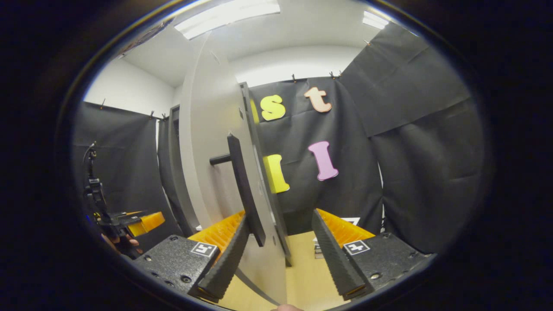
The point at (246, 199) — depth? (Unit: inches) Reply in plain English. The distance between the lens and the point at (246, 199) is 4.6 inches.
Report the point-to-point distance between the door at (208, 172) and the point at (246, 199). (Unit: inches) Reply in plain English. A string stretched from the door at (208, 172) to the point at (246, 199) would measure 1.8 inches.
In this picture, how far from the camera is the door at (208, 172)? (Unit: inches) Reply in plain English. From where the picture was taken, the door at (208, 172) is about 4.6 inches away.
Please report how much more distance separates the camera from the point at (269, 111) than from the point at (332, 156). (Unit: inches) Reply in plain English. The point at (269, 111) is more remote from the camera than the point at (332, 156) by 5.4 inches.
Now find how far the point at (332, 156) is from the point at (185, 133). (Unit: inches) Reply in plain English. The point at (185, 133) and the point at (332, 156) sit about 30.6 inches from each other.
